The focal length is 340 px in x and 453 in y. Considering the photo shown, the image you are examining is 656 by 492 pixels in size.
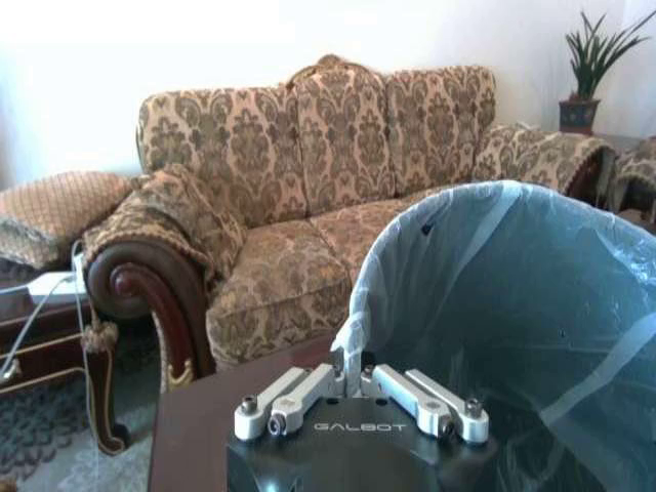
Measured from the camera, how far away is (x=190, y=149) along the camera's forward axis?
1575 millimetres

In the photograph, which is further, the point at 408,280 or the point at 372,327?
the point at 408,280

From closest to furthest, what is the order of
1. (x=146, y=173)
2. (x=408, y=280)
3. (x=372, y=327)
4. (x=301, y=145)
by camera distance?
(x=372, y=327), (x=408, y=280), (x=146, y=173), (x=301, y=145)

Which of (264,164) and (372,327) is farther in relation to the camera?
(264,164)

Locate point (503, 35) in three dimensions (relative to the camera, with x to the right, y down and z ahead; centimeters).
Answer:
(125.1, -115.2, 241.5)

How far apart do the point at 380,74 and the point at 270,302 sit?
58.59 inches

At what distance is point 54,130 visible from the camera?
1.645m

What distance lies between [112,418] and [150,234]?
0.607 m

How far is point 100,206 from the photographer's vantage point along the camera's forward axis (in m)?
1.396

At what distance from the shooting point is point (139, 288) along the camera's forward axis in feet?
3.486

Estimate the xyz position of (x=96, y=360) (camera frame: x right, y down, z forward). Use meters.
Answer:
(-0.805, 0.293, 1.130)

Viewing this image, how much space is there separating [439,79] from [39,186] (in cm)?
204.2

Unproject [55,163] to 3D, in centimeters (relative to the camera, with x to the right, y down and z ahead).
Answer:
(-139.7, -31.3, 167.5)

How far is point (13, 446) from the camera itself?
1.365 m

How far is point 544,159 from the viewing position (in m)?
1.714

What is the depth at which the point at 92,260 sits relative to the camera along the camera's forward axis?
1.019 m

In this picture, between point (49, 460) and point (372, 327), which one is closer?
point (372, 327)

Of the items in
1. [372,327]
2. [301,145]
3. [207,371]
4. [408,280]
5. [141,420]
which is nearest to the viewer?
[372,327]

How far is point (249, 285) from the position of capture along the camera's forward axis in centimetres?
121.9

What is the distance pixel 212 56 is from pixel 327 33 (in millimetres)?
676

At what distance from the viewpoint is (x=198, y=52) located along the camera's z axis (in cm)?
178.5

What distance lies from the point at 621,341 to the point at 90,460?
1.653 metres

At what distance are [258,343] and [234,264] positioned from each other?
0.949 ft
